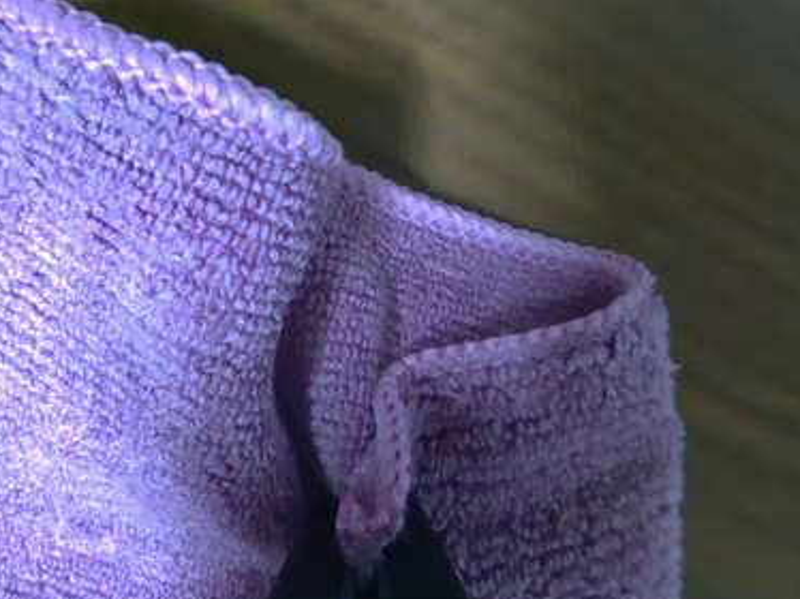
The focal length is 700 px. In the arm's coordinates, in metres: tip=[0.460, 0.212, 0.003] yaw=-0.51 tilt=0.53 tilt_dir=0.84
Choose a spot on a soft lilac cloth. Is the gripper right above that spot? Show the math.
Soft lilac cloth: at (31, 240)
Where the gripper would land: (353, 549)
Offset right in the image ≈ -0.045 m
Offset up in the image ≈ 0.041 m
Image right, in the arm's axes = (cos(yaw), sin(yaw)) = (cos(-0.51), sin(-0.51)) = (0.873, -0.488)
Image up, in the arm's axes = (-sin(yaw), cos(yaw)) = (0.488, 0.873)
Move = offset right * image right + offset up * image up = -0.045 * (0.873, -0.488) + 0.041 * (0.488, 0.873) = (-0.019, 0.058) m
Goal = tip + move = (0.460, 0.212) + (-0.019, 0.058) = (0.441, 0.270) m
Distance to move = sqrt((-0.019)^2 + 0.058^2) = 0.061 m
Lined up (within 0.02 m)? 0.061 >= 0.02, so no
